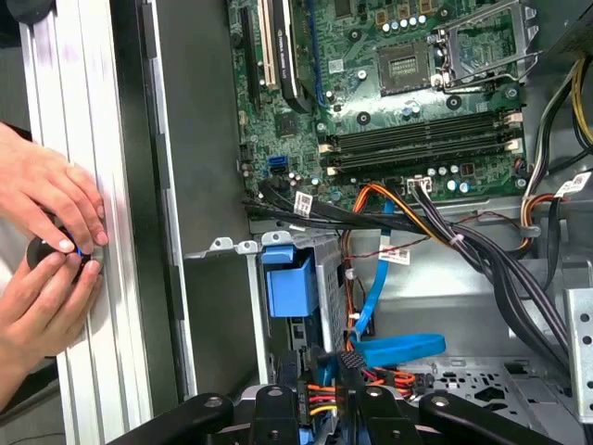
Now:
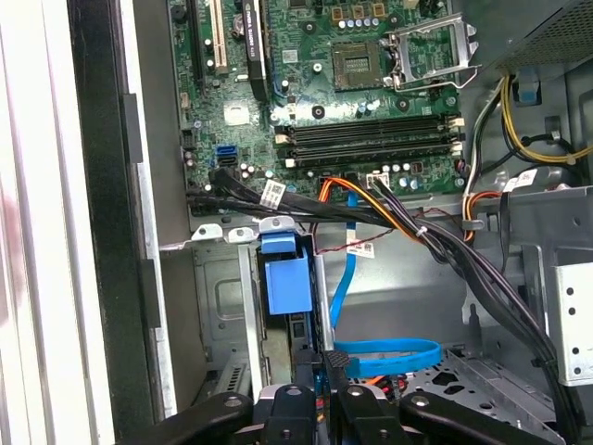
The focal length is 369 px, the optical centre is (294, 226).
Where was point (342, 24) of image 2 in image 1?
[386, 27]
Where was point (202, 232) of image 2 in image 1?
[217, 243]
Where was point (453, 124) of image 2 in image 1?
[509, 120]
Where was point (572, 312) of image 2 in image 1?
[587, 341]
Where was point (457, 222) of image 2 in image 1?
[518, 226]
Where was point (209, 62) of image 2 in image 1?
[261, 81]
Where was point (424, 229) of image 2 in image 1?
[460, 237]
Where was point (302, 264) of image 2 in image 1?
[299, 274]
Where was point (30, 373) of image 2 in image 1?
[136, 343]
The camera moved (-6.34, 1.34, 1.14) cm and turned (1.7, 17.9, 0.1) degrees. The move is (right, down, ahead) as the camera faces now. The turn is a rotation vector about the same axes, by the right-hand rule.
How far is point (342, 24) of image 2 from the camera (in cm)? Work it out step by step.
Match in image 1: (386, 27)
Lens distortion: small
Corrected for the turn = (386, 27) rotated by (-1.7, -17.9, -0.1) degrees = (268, 46)
Disparity in x = 268 - 342 = -74 px
Pixels from centre = 268 - 294 = -26 px
Depth = (focal length * move right - pixels from centre * move ahead) / disparity = (369 * (-6.34) - (-26) * 1.14) / (-74) = (-2339.46 - (-29.64)) / (-74) = -2309.82 / (-74) = 31.2 cm
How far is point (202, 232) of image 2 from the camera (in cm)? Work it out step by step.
Match in image 1: (217, 243)
Lens distortion: small
Corrected for the turn = (217, 243) rotated by (-1.7, -17.9, -0.1) degrees = (83, 257)
Disparity in x = 83 - 202 = -119 px
Pixels from centre = 83 - 294 = -211 px
Depth = (focal length * move right - pixels from centre * move ahead) / disparity = (369 * (-6.34) - (-211) * 1.14) / (-119) = (-2339.46 - (-240.54)) / (-119) = -2098.92 / (-119) = 17.6 cm
